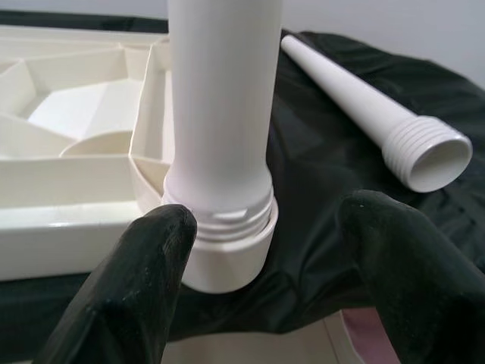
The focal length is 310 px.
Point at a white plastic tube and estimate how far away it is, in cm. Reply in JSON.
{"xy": [224, 41], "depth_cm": 9.2}
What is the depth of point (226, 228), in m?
0.127
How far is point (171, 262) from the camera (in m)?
0.076
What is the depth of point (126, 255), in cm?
6.4
